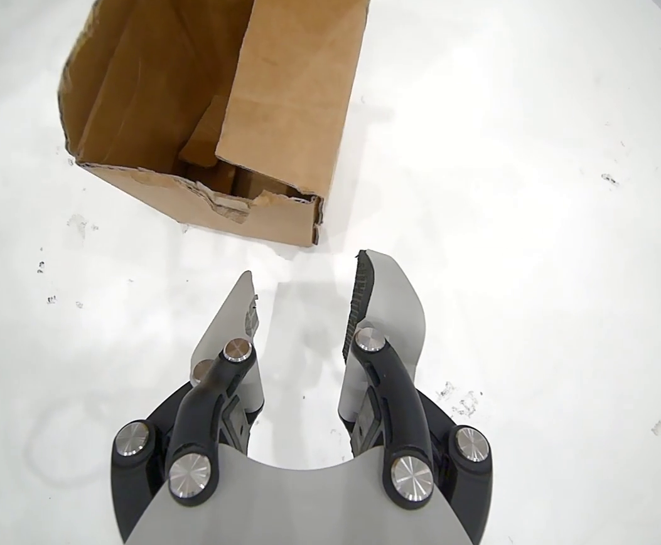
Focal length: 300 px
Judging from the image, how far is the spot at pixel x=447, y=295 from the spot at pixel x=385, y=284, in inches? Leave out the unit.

4.1

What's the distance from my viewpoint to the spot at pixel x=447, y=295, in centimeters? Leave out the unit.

18.0

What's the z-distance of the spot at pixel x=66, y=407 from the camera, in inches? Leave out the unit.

6.3

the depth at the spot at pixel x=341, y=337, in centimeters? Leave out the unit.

17.4

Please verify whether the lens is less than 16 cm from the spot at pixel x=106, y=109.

yes

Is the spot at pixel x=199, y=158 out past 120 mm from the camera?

yes

